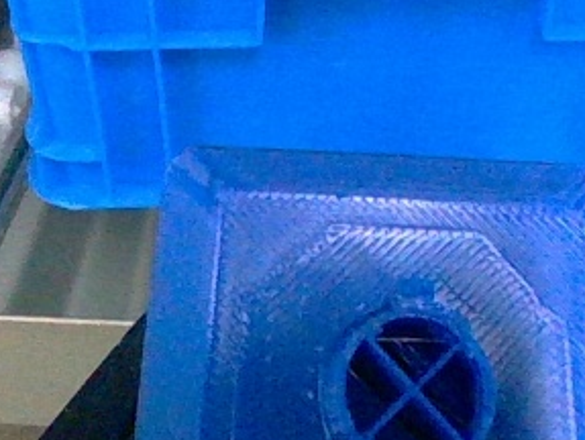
Depth-wise, which is further back, the spot at x=492, y=206 or the spot at x=174, y=70?
(A) the spot at x=492, y=206
(B) the spot at x=174, y=70
B
Depth-wise, which is further back, the spot at x=221, y=367 or the spot at x=579, y=11?
(A) the spot at x=579, y=11
(B) the spot at x=221, y=367
A
Estimate depth: the blue crate at x=416, y=17.
(A) 0.820 metres
(B) 0.583 metres
(C) 0.294 metres
(D) 0.414 metres
C
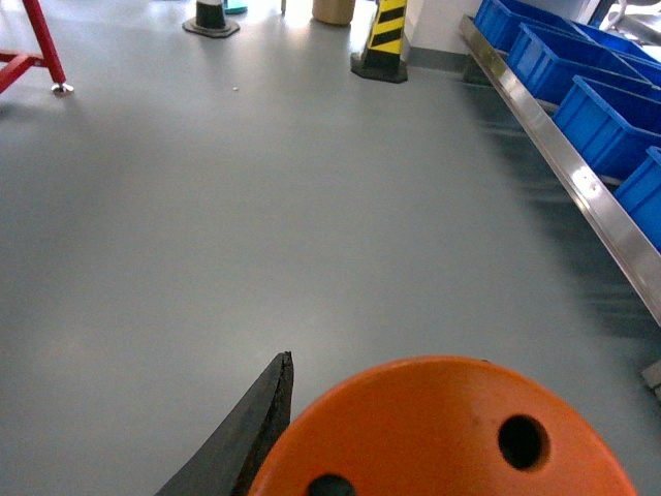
Depth-wise, which is further back, the spot at x=511, y=80 or the spot at x=451, y=408?
(A) the spot at x=451, y=408
(B) the spot at x=511, y=80
B
Depth-wise, which is further back, the smooth orange cap at x=455, y=429 or the spot at x=52, y=49?
(A) the spot at x=52, y=49
(B) the smooth orange cap at x=455, y=429
A
Estimate depth: the spot at x=640, y=90.
(A) 3.026 metres
(B) 0.529 metres
(C) 1.692 metres
(D) 0.946 metres
C
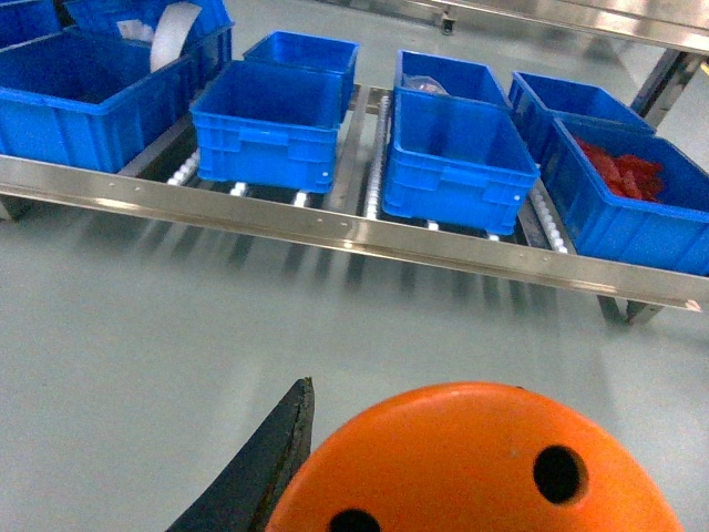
Depth-wise, which is further back, the orange cap at x=487, y=477 or the spot at x=217, y=246?
(A) the spot at x=217, y=246
(B) the orange cap at x=487, y=477
A
Depth-wise, which is further back, the spot at x=603, y=470 or the spot at x=592, y=391?
(A) the spot at x=603, y=470
(B) the spot at x=592, y=391
B
Estimate depth: the spot at x=74, y=73.
(A) 1.791 metres
(B) 1.250 metres
B
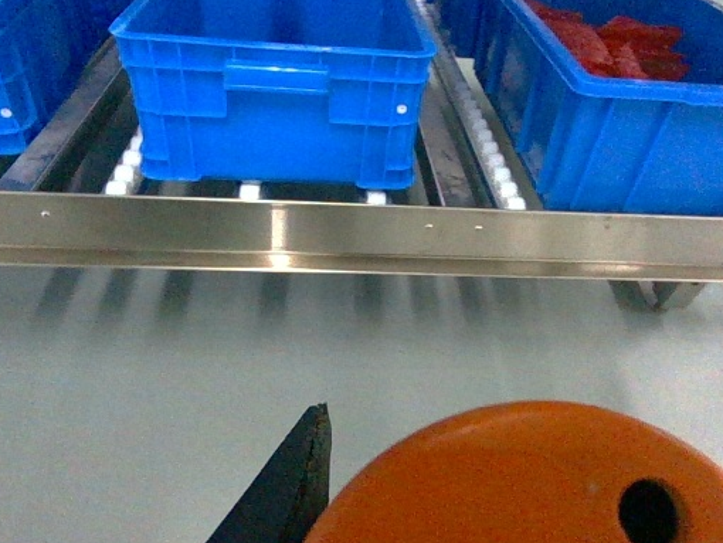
Depth-wise, which is further back, the spot at x=494, y=340 or the orange cap at x=555, y=513?
(A) the orange cap at x=555, y=513
(B) the spot at x=494, y=340
B
Depth-wise, which is further back, the spot at x=464, y=264 or the spot at x=309, y=499?
(A) the spot at x=309, y=499
(B) the spot at x=464, y=264
B
Estimate depth: the spot at x=658, y=227.
(A) 0.300 metres
(B) 0.648 metres
B
